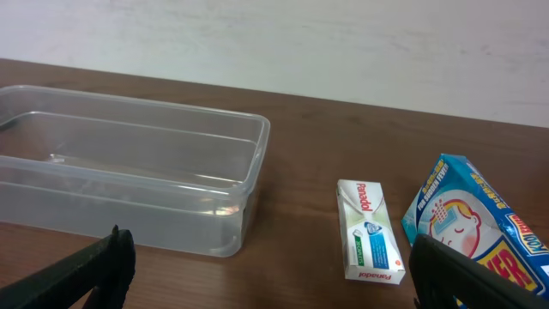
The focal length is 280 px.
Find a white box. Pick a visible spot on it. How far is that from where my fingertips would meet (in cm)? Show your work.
Where the fingertips would meet: at (271, 255), depth ≈ 9.5 cm
White box: at (372, 260), depth ≈ 25.6 cm
Forward = object depth − fingertip depth = 25.6 − 9.5 = 16.1 cm
Right of the fingertips ≈ 9.3 cm
Down from the fingertips ≈ 6.4 cm
Distance = √(forward² + right² + down²) = √(16.1² + 9.3² + 6.4²) = 19.7 cm
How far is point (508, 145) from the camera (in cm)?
50.6
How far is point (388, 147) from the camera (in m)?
0.471
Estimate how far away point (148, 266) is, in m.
0.261
